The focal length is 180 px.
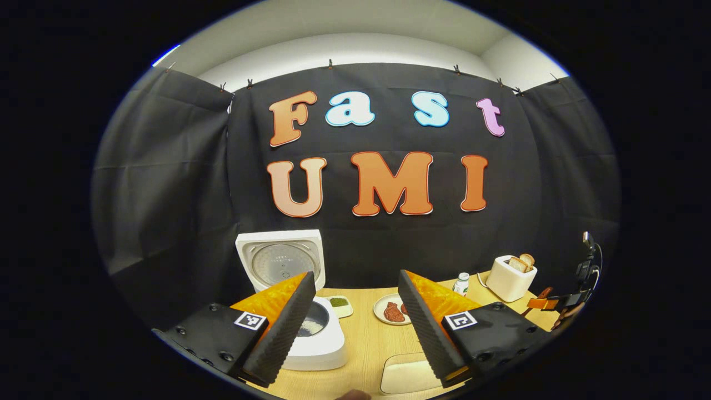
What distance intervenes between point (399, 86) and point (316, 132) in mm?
494

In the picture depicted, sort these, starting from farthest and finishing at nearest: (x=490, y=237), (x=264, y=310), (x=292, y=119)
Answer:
1. (x=292, y=119)
2. (x=490, y=237)
3. (x=264, y=310)

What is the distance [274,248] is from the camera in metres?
0.43

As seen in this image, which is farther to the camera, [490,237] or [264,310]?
[490,237]

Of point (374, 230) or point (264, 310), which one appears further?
point (374, 230)

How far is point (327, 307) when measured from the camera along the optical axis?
431mm

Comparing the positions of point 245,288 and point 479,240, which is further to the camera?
point 245,288

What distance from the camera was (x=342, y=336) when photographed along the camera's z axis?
301mm

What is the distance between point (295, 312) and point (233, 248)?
1.01m

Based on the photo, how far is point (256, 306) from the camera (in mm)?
79

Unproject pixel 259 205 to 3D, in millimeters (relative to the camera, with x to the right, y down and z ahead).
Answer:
(-542, 24, 903)

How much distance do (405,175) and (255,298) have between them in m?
0.71

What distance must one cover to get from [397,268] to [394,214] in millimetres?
299

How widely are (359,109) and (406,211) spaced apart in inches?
22.73

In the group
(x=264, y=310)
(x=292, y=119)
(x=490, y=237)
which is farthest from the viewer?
(x=292, y=119)

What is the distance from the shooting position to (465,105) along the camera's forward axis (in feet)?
2.07

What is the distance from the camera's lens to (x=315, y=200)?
0.81 meters

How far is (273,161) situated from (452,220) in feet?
3.04

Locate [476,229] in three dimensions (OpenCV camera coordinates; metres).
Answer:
(0.560, 0.145, 0.671)

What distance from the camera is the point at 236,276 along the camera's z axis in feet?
2.57

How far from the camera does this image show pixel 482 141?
24.96 inches

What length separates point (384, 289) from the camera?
29.04 inches

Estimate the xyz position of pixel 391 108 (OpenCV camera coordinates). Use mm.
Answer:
(172, -491, 704)
